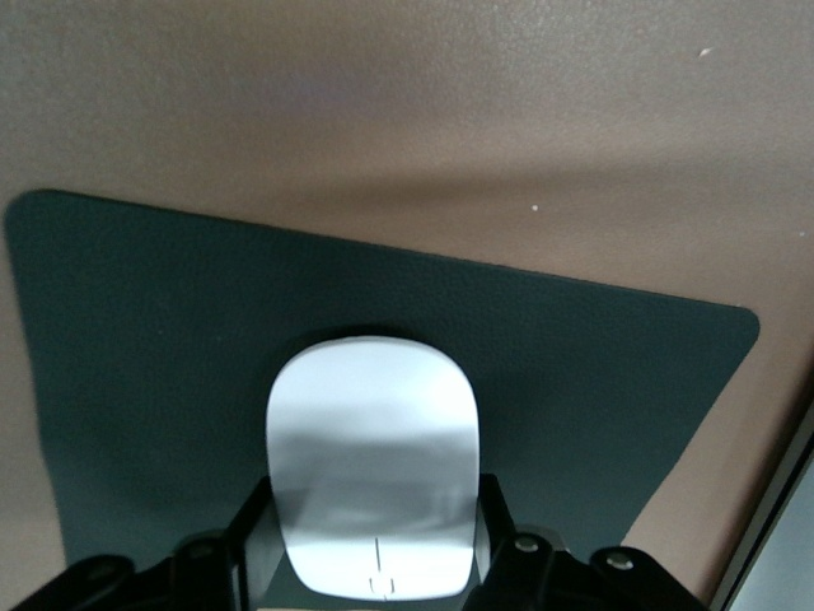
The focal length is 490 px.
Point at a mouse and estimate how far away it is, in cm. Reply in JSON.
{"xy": [374, 447], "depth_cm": 13.6}
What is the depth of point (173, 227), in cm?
11.7
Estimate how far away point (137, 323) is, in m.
0.13
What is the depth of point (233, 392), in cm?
14.2
